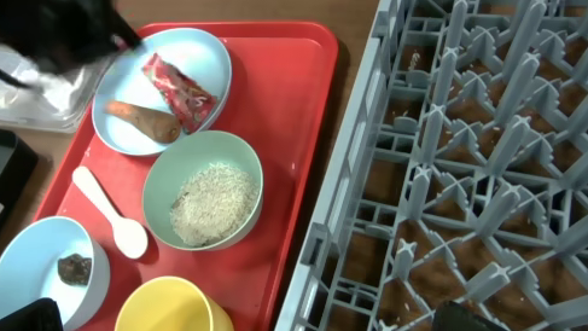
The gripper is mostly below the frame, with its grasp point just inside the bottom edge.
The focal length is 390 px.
tool tip to the spoon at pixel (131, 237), distance please Around 33 cm.
